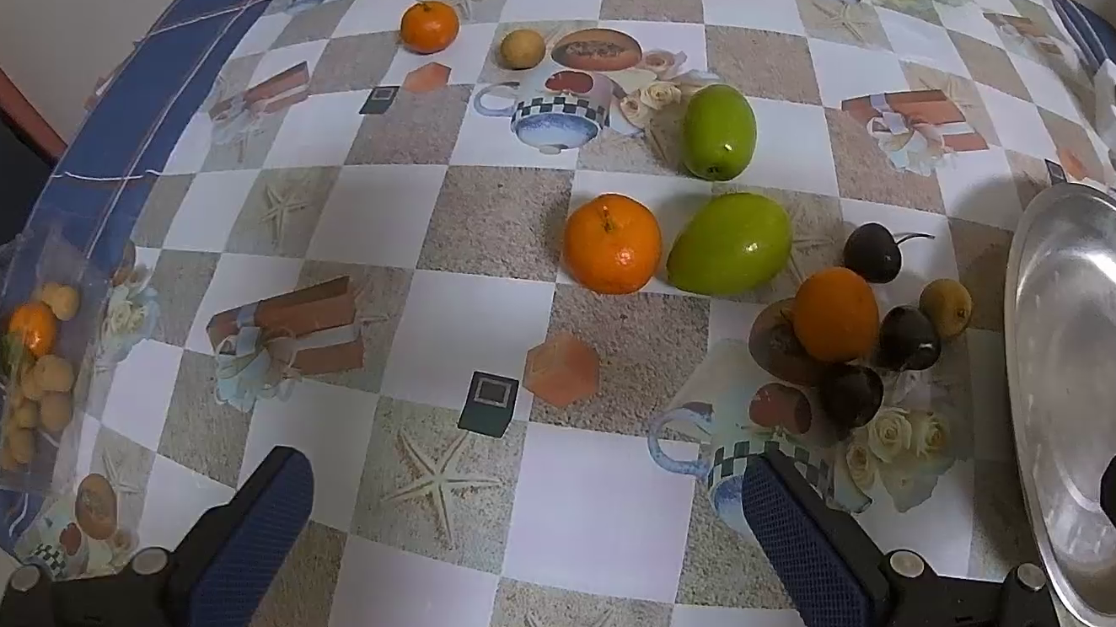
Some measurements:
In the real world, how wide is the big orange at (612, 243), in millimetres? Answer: 38 millimetres
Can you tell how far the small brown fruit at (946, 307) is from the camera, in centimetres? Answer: 16.4 centimetres
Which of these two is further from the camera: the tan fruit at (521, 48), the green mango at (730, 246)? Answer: the tan fruit
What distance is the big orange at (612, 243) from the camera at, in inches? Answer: 7.5 inches
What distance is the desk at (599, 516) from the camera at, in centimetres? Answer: 17.9 centimetres
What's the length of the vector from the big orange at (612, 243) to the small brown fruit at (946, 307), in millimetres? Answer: 149 millimetres
